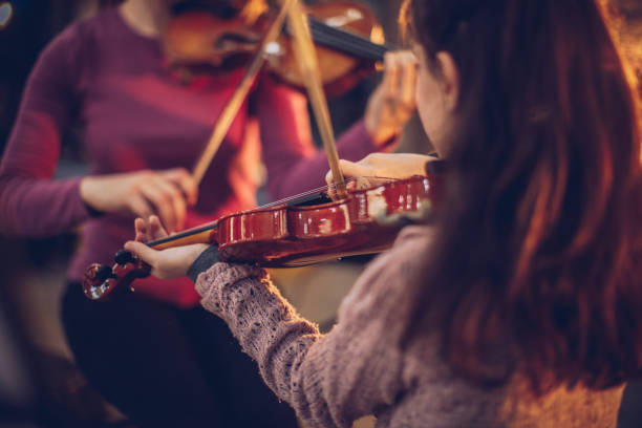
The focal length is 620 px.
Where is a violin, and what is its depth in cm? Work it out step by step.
Position in the image: (293, 230)
Edge pixels: (85, 277), (437, 198)
Span in pixels = √((437 - 85)² + (277 - 198)²) = 361 px
Actual span ≈ 46.0 cm
Depth = focal length · actual span / span in pixels = 620 · 46.0 / 361 = 79.0 cm
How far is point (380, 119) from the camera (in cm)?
110.6
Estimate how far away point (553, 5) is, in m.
0.64
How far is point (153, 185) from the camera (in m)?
1.02
